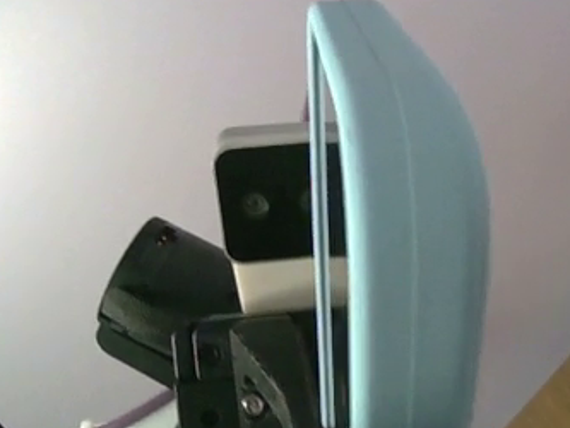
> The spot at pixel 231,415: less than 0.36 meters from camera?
Yes.
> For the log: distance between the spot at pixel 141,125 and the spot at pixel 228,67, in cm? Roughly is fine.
The spot at pixel 141,125 and the spot at pixel 228,67 are 11 centimeters apart.
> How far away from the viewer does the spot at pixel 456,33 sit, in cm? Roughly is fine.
The spot at pixel 456,33 is at a depth of 70 centimeters.
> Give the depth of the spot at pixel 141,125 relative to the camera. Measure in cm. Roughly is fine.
The distance from the camera to the spot at pixel 141,125 is 72 centimeters.
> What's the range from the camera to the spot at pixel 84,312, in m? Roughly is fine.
Along the camera's viewing axis, the spot at pixel 84,312 is 0.77 meters out.
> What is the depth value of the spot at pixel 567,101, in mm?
Relative to the camera, the spot at pixel 567,101 sits at a depth of 714 millimeters.
